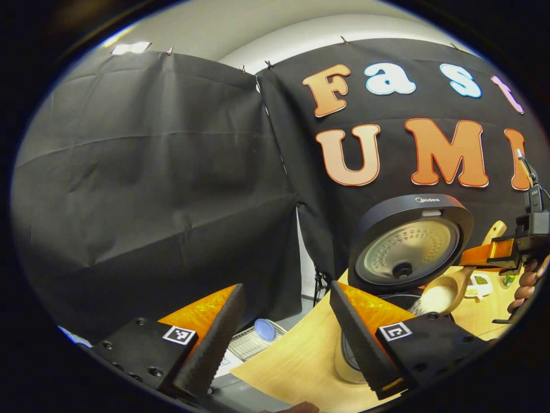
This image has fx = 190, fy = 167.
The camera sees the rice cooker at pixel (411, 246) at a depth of 24.0 cm.
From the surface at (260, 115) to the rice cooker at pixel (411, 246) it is 108.2 cm.
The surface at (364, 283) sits 30.0 cm from the camera.
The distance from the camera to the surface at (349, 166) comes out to 79.7 cm.
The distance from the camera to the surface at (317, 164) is 96.4 cm.
